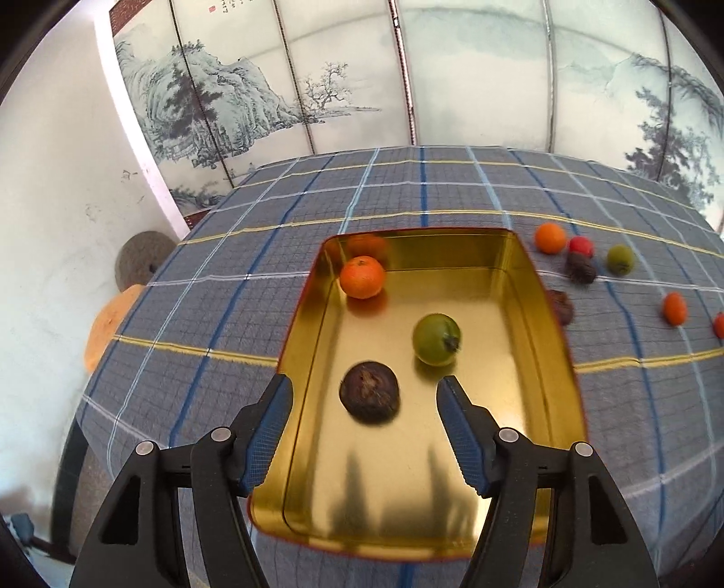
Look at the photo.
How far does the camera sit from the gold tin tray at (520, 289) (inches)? 8.3in
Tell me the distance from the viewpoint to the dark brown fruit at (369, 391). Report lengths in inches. 6.6in
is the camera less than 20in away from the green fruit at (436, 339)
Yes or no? yes
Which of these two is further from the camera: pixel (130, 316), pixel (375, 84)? pixel (375, 84)
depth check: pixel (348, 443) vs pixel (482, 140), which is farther pixel (482, 140)
